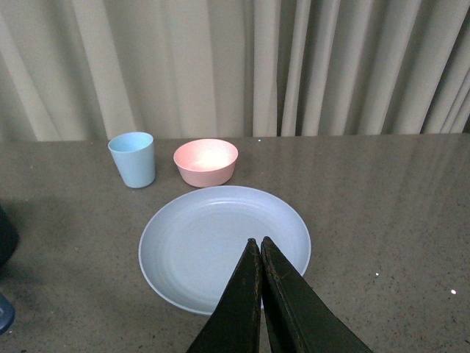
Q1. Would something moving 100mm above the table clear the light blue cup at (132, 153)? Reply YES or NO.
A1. YES

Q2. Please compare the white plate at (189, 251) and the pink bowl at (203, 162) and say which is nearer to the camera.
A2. the white plate

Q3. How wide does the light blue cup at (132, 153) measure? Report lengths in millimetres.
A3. about 69mm

